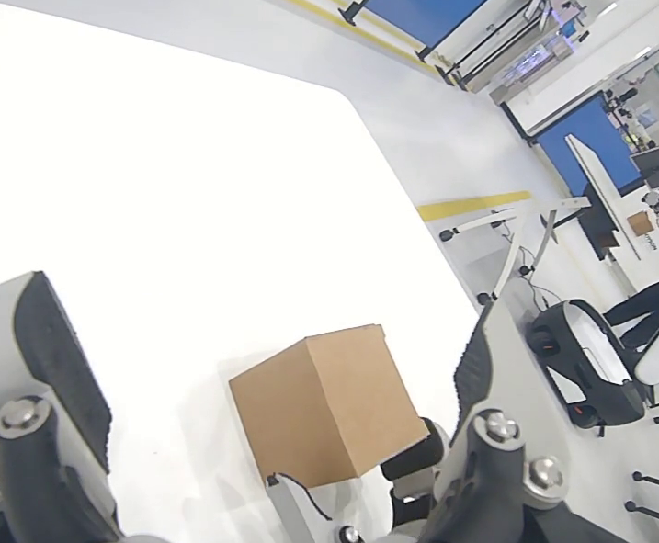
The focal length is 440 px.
the point at [432, 102] z distance from camera (m)	3.80
greater camera distance (the point at [20, 118], the point at [426, 20])	point at [426, 20]
more remote of the point at [606, 293] and the point at [346, 41]	point at [606, 293]
